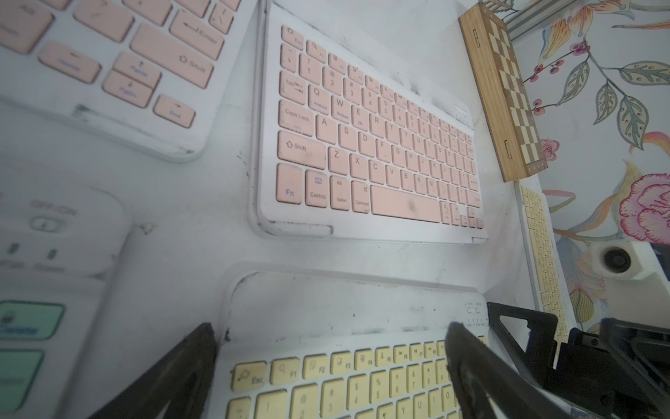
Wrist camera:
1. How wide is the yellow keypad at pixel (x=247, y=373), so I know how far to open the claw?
0.013 metres
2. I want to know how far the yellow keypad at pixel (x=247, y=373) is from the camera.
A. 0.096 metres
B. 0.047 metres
A.
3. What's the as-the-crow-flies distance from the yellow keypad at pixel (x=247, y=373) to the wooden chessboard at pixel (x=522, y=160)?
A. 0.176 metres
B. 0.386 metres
B.
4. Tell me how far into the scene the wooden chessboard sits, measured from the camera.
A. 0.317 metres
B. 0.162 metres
A.
